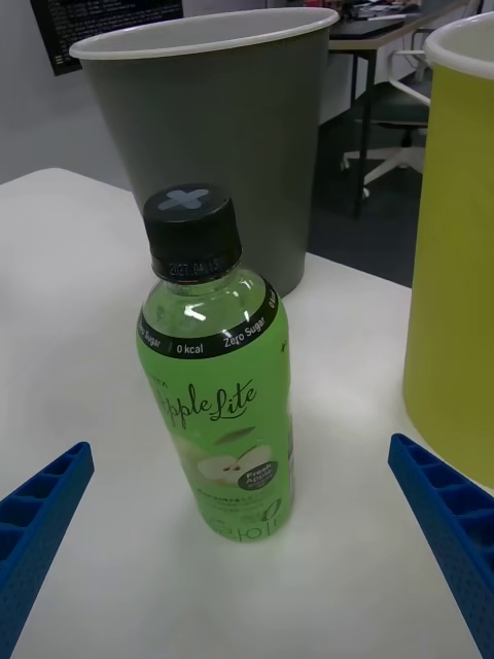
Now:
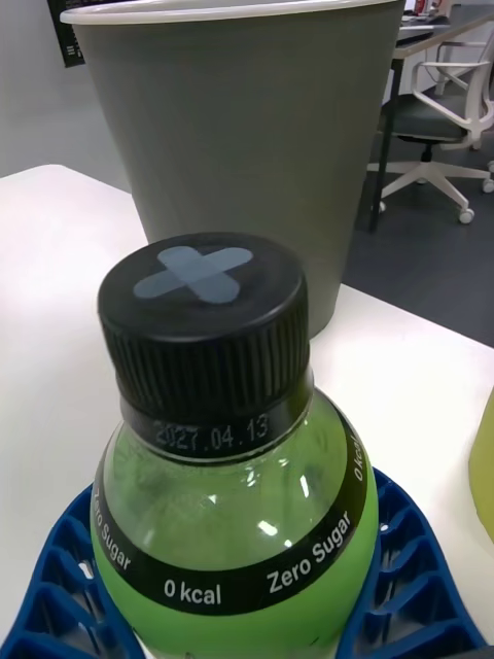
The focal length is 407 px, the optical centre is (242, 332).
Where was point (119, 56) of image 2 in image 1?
[119, 82]
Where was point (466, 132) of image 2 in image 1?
hidden
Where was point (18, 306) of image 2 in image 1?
[37, 289]
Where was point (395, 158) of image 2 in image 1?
[377, 144]
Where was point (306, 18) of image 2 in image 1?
[250, 51]
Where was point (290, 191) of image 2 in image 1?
[253, 175]
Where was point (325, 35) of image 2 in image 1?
[266, 61]
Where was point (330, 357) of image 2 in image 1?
[300, 311]
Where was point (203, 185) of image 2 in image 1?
[186, 174]
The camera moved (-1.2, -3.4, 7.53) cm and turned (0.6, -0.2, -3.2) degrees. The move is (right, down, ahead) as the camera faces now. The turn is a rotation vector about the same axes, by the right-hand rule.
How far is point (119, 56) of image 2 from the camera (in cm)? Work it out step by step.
Same point in image 1: (119, 82)
Lens distortion: too large to triangulate
Depth by eye ≈ 19.5 cm
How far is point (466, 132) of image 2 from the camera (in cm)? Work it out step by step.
Same point in image 1: hidden, so can't triangulate
Depth by eye ≈ 171.9 cm
